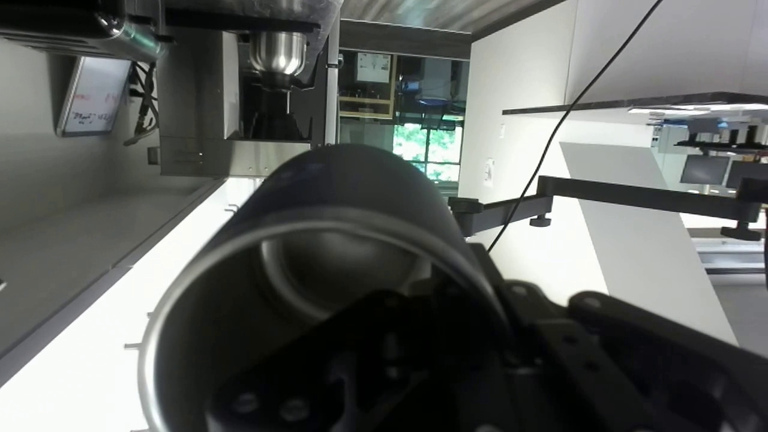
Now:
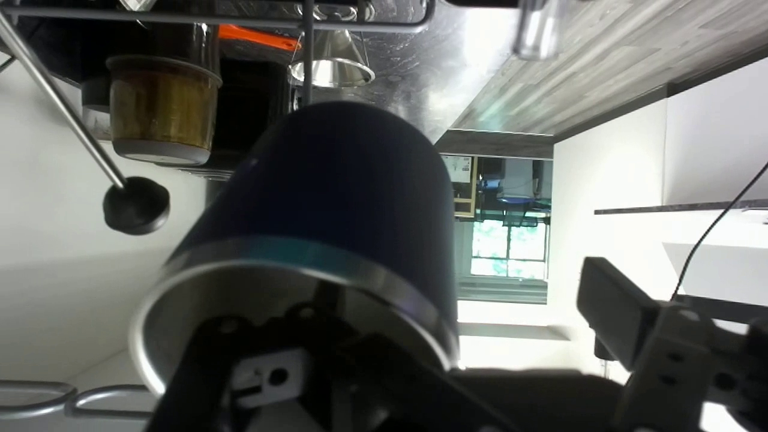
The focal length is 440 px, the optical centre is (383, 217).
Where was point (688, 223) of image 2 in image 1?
[585, 124]
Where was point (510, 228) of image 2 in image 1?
[429, 131]
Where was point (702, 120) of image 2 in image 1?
[607, 21]
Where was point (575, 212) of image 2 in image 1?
[488, 114]
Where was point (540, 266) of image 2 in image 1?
[456, 169]
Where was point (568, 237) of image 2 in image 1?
[480, 140]
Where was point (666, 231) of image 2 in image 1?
[565, 132]
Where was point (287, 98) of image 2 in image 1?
out of view
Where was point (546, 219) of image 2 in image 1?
[462, 123]
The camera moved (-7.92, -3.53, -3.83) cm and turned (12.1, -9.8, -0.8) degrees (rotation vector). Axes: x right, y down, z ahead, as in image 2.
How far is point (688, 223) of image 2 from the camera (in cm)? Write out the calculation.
Match in image 1: (585, 124)
Lens distortion: small
Corrected for the turn = (585, 124) rotated by (-12.1, 9.8, 0.8) degrees = (680, 218)
Parallax in x = 680 - 688 = -8 px, too small to triangulate
Depth by eye: about 292.5 cm
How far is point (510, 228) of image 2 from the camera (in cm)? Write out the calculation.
Match in image 1: (429, 131)
Lens distortion: small
Corrected for the turn = (429, 131) rotated by (-12.1, 9.8, 0.8) degrees = (506, 225)
Parallax in x = 506 - 510 = -4 px, too small to triangulate
Depth by eye: about 535.3 cm
